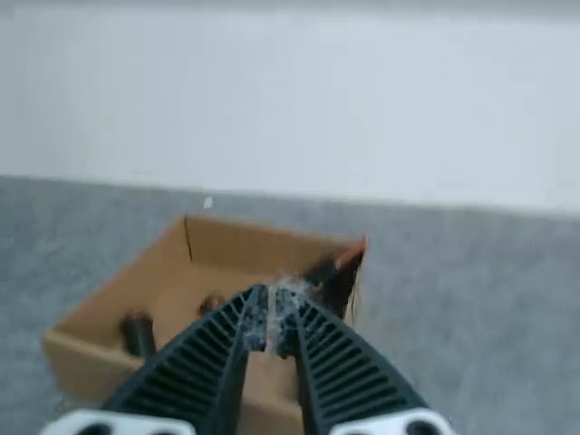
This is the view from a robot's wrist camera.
The spot at x=479, y=346 sits 28.5 cm from the camera.
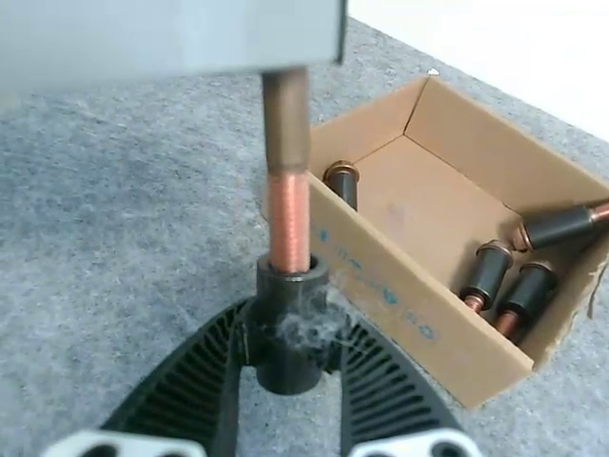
The spot at x=343, y=146 sits 27.9 cm from the camera.
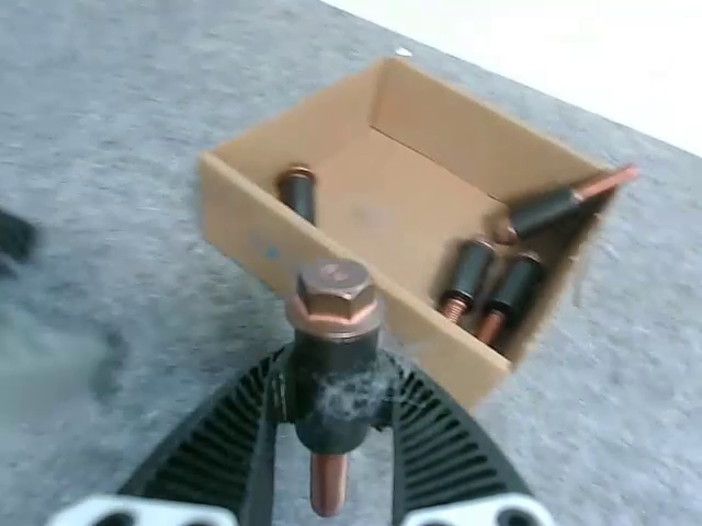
The spot at x=116, y=192 sits 25.8 cm from the camera.
